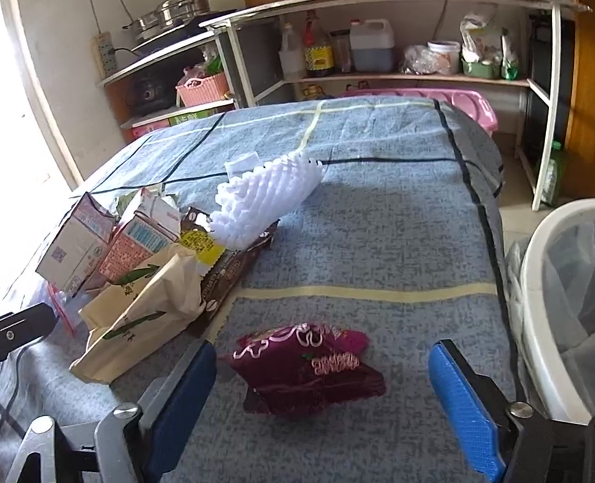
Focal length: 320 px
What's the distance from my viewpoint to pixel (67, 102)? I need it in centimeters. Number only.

104.6

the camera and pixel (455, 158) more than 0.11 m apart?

yes

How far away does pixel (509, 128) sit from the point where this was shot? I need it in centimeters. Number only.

109.5

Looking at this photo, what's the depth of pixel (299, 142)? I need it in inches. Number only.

14.0

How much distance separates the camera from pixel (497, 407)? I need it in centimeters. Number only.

6.4

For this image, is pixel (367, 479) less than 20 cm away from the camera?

yes

